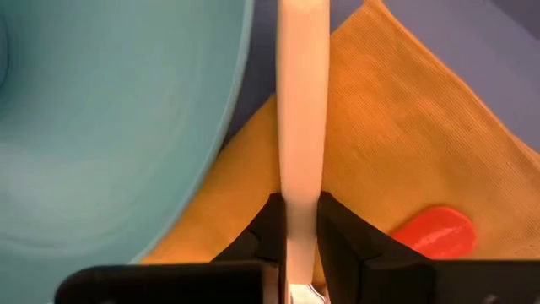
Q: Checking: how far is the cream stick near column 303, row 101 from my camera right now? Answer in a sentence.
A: It's 9.3cm away.
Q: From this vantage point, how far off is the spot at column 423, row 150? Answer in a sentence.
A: I'd say 9.9cm.
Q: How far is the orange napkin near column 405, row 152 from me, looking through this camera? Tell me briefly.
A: 10.1cm.
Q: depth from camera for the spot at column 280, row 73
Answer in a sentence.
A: The depth is 9.4cm.
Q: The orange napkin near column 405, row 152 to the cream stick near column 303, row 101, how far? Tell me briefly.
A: Estimated: 4.3cm.
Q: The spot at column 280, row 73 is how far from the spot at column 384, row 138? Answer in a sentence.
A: My estimate is 4.6cm.
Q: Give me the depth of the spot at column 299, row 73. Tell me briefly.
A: Depth: 9.1cm.
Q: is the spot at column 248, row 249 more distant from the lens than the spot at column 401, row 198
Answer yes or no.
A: No.
